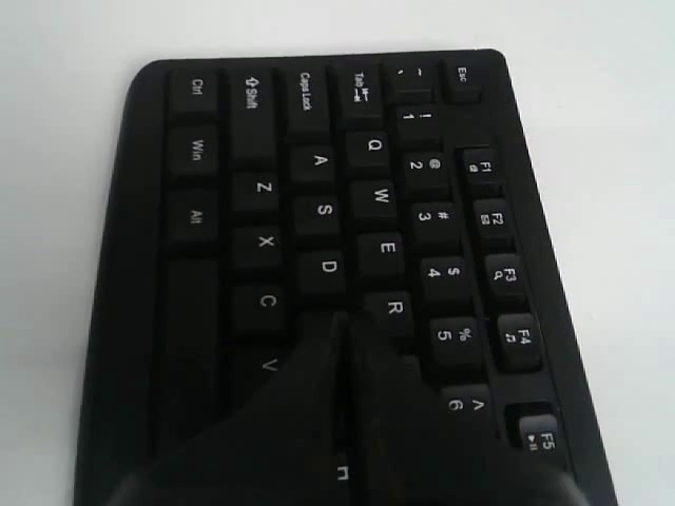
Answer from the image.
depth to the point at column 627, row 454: 16.5 centimeters.
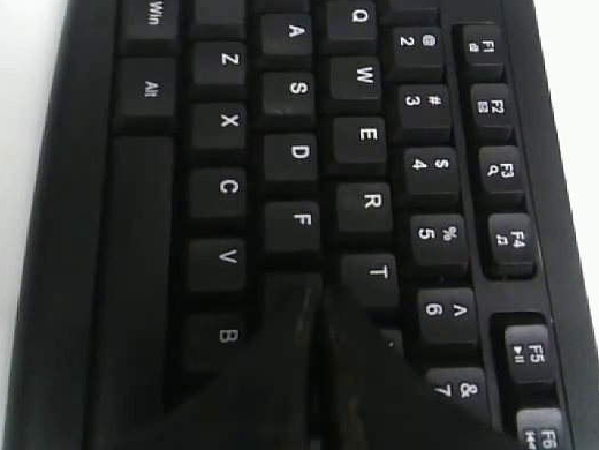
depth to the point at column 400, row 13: 16.3 centimeters.
